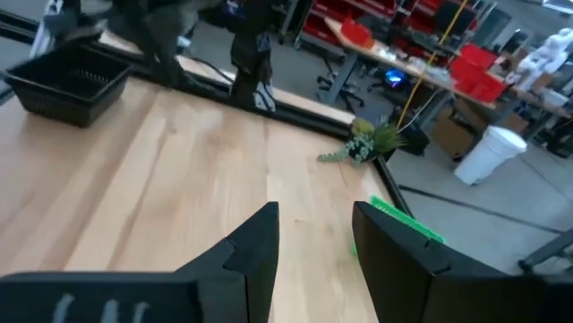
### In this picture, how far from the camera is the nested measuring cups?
not in the image

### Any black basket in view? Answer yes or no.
yes

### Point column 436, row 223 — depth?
2.19 m

